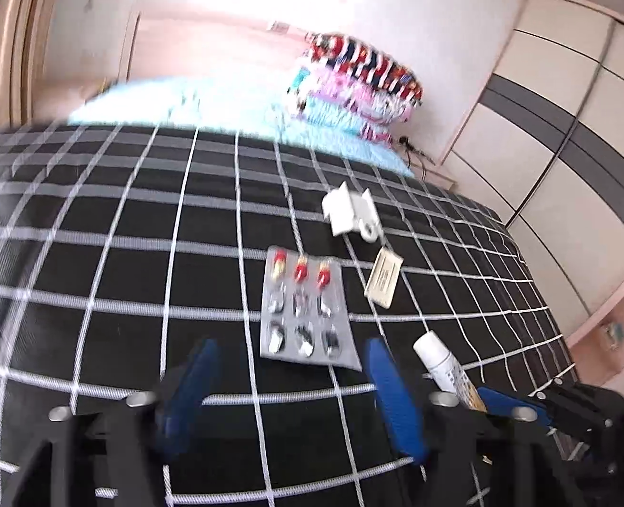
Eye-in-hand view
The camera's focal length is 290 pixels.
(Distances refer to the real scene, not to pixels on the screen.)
The distance separating the spot at (142, 333) and the spot at (378, 240) is roughly 9 in.
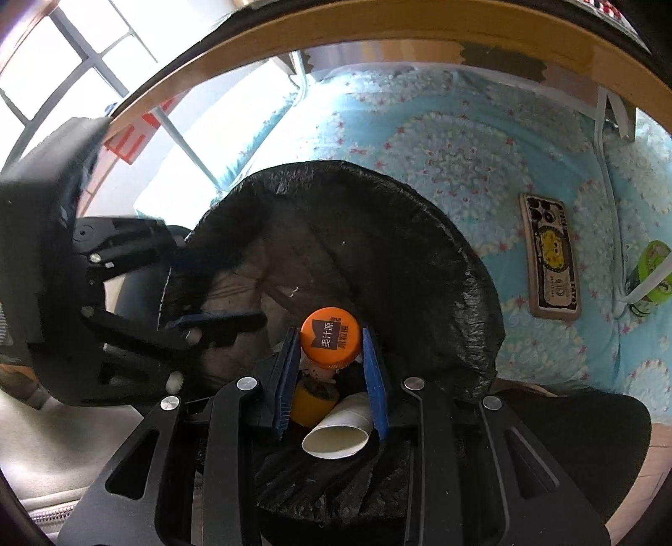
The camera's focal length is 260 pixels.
The distance separating the spot at (371, 197) and the spot at (537, 175) is roughly 12 in.
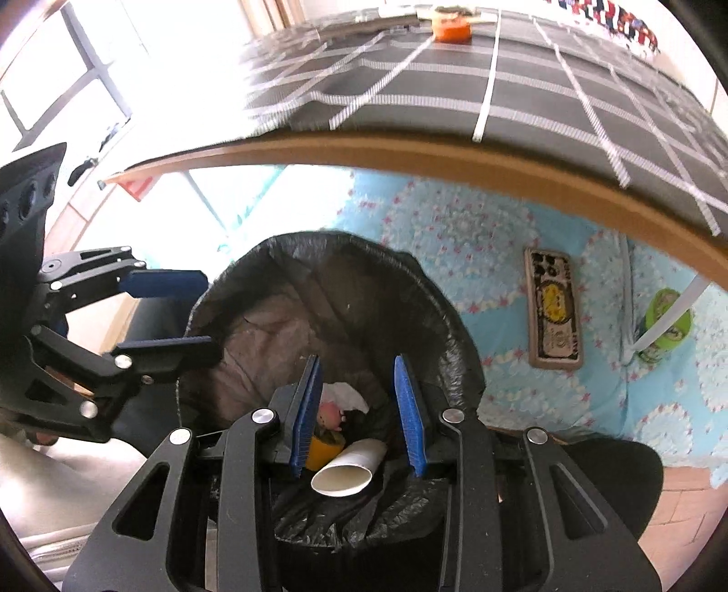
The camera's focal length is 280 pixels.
The distance separating the spot at (141, 367) and the spot at (395, 146) is roughly 5 in.
